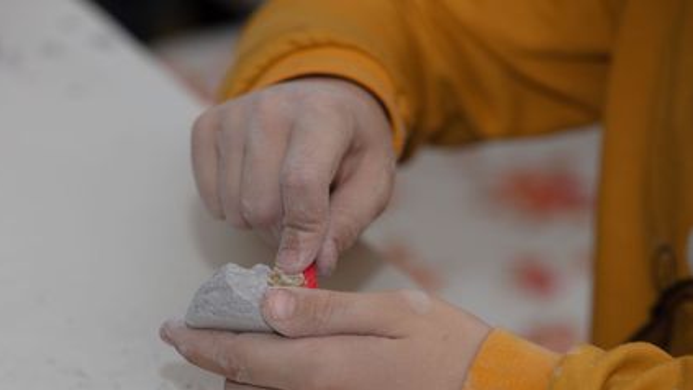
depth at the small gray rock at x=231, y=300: 26.4 in.
